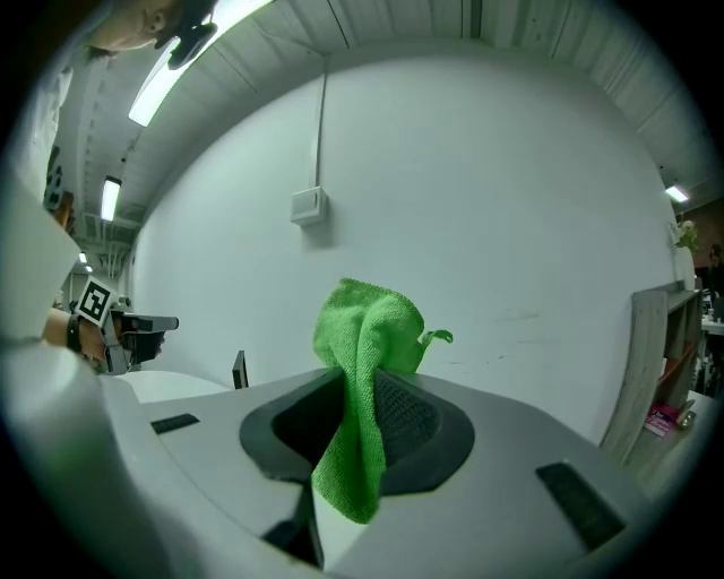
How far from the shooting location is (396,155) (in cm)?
38.2

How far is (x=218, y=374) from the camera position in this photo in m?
0.535

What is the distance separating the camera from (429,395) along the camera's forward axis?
6.6 centimetres

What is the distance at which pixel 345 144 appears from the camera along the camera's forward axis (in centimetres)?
42.4

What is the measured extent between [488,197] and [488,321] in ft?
0.931

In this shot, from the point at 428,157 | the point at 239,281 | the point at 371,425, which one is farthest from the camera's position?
the point at 239,281

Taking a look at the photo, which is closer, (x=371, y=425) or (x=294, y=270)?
(x=371, y=425)

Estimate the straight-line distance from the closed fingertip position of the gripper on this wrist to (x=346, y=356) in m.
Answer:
0.007

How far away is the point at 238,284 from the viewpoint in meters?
0.509

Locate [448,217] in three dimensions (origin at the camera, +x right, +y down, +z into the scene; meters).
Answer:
(0.192, -0.154, 0.344)

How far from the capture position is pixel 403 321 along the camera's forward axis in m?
0.114

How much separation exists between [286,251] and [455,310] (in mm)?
452

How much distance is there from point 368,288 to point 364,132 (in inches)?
21.29

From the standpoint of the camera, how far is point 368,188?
39.9cm

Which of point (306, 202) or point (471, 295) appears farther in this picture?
point (306, 202)

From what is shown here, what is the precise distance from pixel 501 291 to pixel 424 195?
0.275 meters

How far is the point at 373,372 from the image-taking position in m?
0.103

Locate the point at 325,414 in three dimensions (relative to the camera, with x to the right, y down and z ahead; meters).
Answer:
(-0.021, 0.071, 0.081)

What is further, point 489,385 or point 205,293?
point 205,293

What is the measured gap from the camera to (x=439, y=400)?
2.40 inches

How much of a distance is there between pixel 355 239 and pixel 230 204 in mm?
587

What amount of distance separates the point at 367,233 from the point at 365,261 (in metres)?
0.068

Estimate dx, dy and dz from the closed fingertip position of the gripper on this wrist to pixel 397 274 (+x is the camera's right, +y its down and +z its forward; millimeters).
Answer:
(84, -80, 262)

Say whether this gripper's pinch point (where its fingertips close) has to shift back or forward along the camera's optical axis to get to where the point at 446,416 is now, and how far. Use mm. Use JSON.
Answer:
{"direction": "back", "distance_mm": 56}

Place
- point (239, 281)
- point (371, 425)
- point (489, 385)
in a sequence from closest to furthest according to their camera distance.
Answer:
point (371, 425), point (489, 385), point (239, 281)

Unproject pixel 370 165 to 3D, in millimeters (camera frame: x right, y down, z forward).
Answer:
(21, -322, 400)

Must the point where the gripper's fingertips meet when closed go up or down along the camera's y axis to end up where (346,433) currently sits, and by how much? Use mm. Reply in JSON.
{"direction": "down", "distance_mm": 46}
